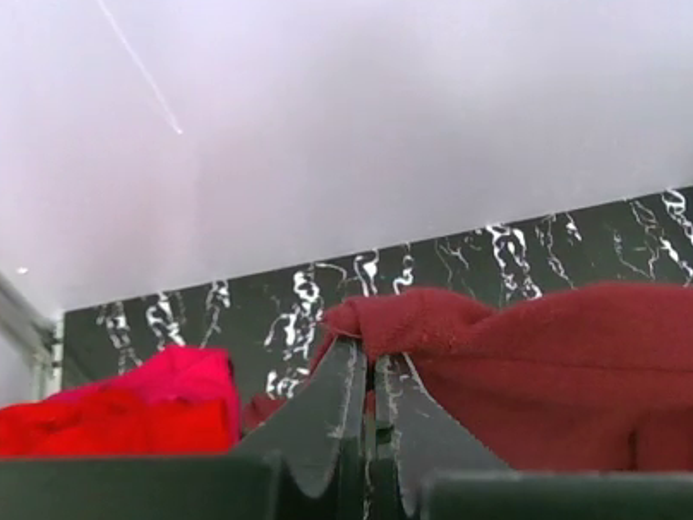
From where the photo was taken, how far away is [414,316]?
0.14 m

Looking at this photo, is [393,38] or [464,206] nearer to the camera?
[393,38]

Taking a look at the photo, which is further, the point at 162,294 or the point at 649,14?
the point at 162,294

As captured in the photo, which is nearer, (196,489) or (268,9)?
(196,489)

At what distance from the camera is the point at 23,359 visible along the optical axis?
73.8 centimetres

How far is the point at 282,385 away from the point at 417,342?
0.56 metres

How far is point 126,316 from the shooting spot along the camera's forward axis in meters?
0.76

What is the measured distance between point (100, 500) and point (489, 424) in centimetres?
13.4

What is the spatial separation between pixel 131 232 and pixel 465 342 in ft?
1.92

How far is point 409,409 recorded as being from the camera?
0.10m

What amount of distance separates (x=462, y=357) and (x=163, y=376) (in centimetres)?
58.9

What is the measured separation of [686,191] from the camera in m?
0.79

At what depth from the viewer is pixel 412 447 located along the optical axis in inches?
3.35

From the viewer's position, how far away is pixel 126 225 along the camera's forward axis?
0.67 m

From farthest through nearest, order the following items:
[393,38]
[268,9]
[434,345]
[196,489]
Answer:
[393,38]
[268,9]
[434,345]
[196,489]

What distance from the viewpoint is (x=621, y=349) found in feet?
0.50

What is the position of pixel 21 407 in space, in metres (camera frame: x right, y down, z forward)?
(-0.306, 0.140, 0.642)

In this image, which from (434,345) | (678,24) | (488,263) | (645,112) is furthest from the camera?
(488,263)

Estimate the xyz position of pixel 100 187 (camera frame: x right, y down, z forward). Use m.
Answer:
(-0.223, -0.065, 0.621)

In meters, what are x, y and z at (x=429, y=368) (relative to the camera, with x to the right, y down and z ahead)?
(0.018, 0.024, 0.146)

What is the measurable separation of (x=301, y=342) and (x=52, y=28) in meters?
0.38

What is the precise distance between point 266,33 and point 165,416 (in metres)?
0.35

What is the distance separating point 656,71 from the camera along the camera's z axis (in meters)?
0.63
